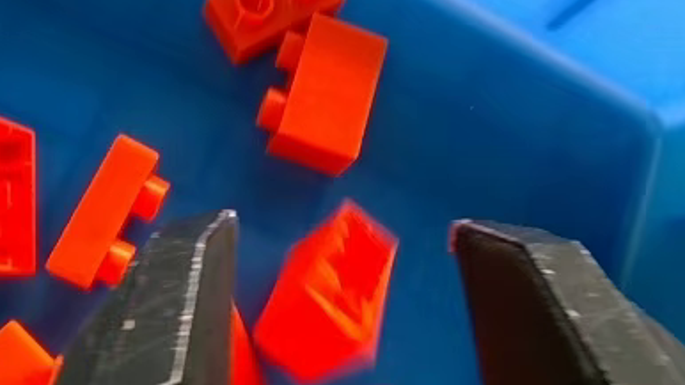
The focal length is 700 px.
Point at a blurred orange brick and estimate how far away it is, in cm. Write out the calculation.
Pixel: (332, 293)
Edges: (296, 380), (370, 219)
Size in pixels = √((370 - 296)² + (380 - 219)²) = 177 px
Physical size ≈ 4.0 cm
Depth = focal length × physical size / size in pixels = 700 × 4.0 / 177 = 15.8 cm
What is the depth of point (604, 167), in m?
0.204
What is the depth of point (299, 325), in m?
0.151
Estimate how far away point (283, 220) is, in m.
0.174
